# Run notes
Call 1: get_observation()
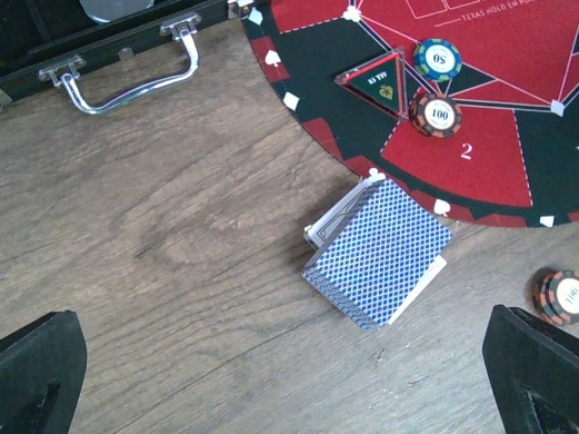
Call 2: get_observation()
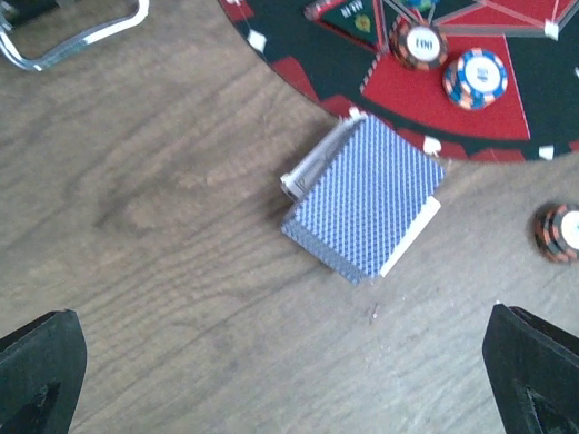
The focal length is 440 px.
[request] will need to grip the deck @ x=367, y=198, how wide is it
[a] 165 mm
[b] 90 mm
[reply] [b] 90 mm
